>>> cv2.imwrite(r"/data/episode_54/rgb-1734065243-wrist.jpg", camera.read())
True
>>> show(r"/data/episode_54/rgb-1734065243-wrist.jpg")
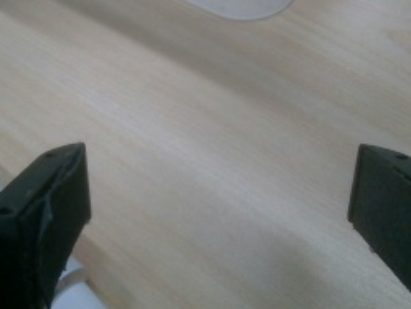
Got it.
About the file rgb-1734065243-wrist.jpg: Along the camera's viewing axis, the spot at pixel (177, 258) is 13 cm out.
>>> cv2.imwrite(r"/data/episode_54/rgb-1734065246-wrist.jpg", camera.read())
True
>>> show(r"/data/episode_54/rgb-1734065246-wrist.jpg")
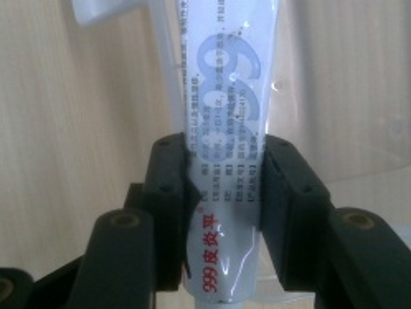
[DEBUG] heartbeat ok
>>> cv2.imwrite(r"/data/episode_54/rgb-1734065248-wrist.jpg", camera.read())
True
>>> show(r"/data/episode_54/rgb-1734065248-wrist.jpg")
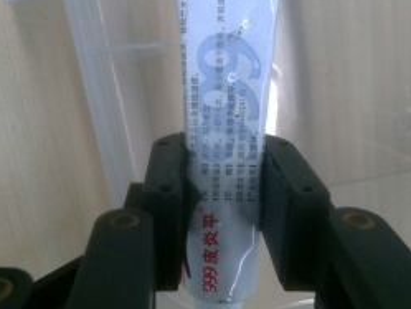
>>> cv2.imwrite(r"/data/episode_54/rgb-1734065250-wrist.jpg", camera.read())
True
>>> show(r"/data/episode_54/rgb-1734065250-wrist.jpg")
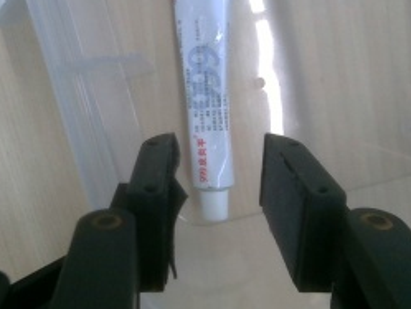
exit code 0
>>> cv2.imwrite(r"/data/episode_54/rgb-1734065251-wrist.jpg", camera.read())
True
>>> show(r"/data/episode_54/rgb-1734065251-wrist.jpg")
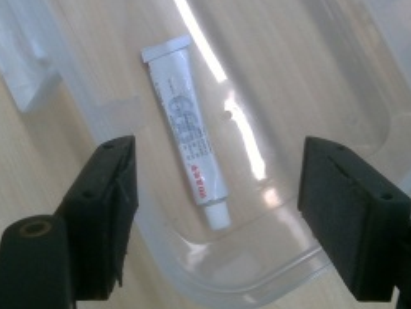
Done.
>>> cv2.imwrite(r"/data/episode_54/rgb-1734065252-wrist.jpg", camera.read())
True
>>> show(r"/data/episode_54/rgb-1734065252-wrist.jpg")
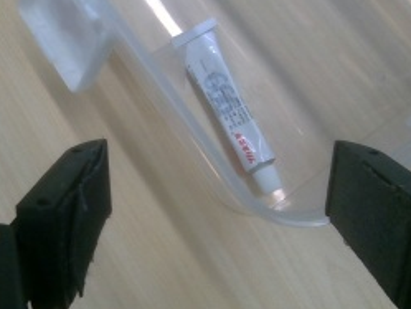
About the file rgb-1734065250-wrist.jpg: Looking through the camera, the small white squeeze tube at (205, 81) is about 18 cm away.
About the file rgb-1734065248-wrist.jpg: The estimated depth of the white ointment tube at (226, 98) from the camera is 8 cm.
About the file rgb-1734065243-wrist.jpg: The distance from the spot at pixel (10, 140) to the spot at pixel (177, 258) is 9 cm.
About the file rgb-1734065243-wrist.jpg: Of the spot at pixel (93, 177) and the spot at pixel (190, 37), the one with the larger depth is the spot at pixel (190, 37).
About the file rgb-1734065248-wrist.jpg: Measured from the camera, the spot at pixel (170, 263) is 8 cm away.
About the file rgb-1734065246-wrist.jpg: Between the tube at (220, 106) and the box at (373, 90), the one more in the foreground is the tube.
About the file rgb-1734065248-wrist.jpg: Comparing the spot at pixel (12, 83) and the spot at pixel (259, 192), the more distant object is the spot at pixel (12, 83).
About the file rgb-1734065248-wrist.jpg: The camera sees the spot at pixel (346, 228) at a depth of 7 cm.
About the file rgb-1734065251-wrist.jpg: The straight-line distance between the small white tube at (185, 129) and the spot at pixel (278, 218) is 9 cm.
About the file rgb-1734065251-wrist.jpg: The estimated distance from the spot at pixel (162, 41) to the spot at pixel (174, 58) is 2 cm.
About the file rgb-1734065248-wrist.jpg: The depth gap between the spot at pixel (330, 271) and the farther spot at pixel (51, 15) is 11 cm.
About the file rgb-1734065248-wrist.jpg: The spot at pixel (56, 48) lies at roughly 18 cm from the camera.
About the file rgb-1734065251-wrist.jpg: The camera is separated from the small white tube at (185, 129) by 23 cm.
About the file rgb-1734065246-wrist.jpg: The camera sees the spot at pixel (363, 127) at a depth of 25 cm.
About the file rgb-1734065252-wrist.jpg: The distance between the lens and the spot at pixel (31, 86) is 25 cm.
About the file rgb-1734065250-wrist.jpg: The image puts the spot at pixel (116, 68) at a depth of 19 cm.
